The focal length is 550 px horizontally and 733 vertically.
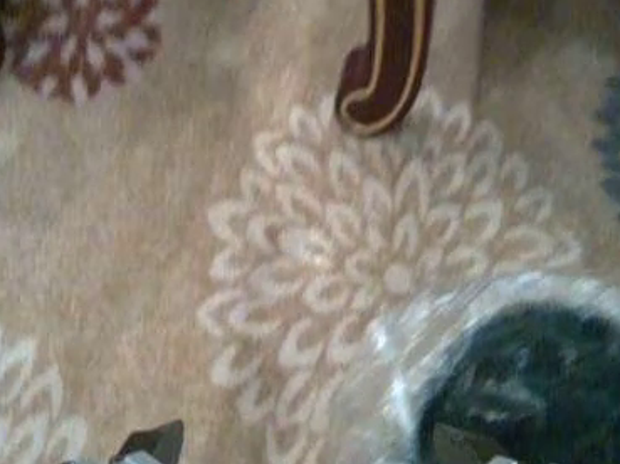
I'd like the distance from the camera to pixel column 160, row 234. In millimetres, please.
approximately 656 millimetres
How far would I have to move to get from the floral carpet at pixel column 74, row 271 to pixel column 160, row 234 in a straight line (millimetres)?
approximately 104 millimetres
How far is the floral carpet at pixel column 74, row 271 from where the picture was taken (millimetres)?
approximately 627 millimetres
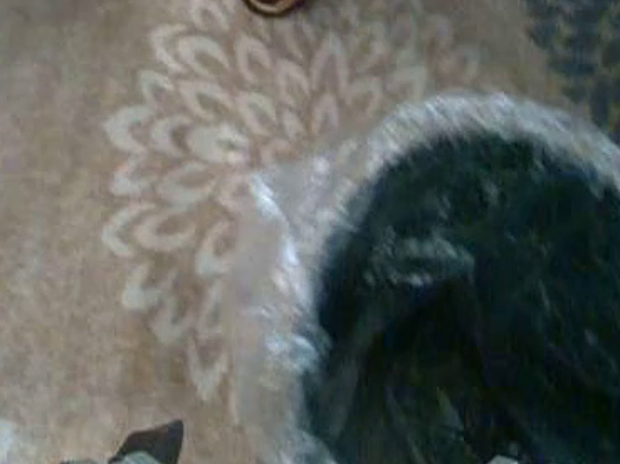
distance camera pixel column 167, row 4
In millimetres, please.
approximately 649 millimetres
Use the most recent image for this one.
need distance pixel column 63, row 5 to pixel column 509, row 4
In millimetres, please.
approximately 541 millimetres
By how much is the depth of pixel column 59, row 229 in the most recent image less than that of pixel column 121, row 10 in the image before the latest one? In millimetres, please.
237 millimetres
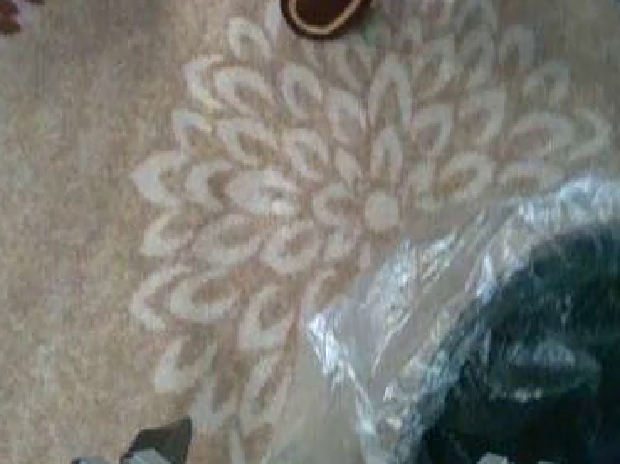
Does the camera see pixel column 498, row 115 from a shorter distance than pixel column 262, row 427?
no
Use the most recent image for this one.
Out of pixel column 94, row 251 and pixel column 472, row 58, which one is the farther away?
pixel column 472, row 58
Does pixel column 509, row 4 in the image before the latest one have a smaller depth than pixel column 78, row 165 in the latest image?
no
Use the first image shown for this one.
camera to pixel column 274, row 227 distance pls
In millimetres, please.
approximately 668 millimetres
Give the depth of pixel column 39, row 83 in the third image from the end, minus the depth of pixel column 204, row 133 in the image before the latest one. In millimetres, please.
128 millimetres
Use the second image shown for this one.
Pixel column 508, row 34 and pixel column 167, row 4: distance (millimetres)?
approximately 412 millimetres
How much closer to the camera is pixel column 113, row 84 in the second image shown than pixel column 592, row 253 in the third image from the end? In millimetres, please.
91 millimetres
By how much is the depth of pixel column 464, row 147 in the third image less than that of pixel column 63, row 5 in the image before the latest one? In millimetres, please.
103 millimetres
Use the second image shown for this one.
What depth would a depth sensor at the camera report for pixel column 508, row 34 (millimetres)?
approximately 684 millimetres
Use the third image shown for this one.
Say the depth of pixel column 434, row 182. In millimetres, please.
approximately 518 millimetres
